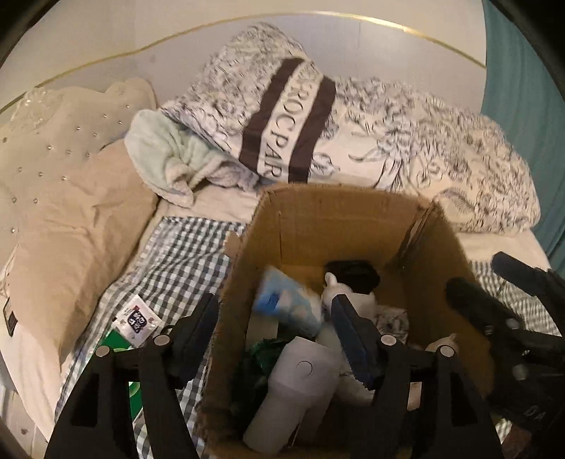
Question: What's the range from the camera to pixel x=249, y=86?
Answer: 0.362 m

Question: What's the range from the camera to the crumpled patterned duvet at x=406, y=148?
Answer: 0.335 m

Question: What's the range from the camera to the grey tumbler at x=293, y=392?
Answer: 0.120 m

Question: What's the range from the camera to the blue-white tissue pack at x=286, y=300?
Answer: 0.188 m

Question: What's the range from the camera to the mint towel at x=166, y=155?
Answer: 0.422 m

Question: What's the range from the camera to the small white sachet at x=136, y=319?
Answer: 0.269 m

